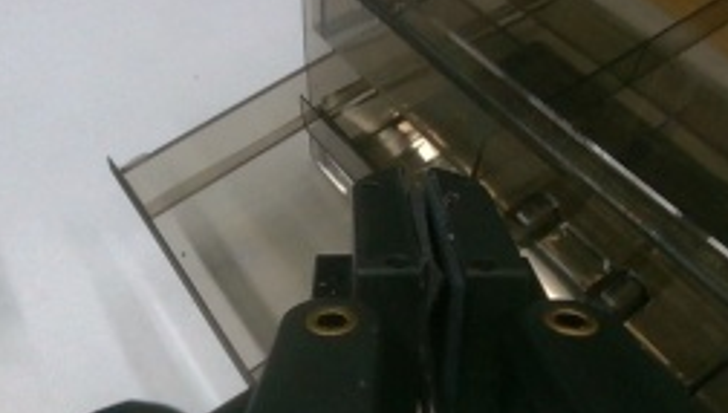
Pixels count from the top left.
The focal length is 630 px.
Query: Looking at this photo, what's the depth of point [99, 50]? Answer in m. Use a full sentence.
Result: Looking through the camera, point [99, 50] is about 0.30 metres away.
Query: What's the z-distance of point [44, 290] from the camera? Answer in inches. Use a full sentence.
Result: The range from the camera to point [44, 290] is 9 inches.
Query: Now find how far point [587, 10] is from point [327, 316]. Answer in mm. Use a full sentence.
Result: The Euclidean distance from point [327, 316] to point [587, 10] measures 231 millimetres.
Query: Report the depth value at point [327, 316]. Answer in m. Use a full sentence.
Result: The range from the camera to point [327, 316] is 0.07 metres.
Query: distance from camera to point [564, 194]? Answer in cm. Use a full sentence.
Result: Point [564, 194] has a depth from the camera of 14 centimetres.
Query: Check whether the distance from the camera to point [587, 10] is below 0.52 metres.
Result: Yes
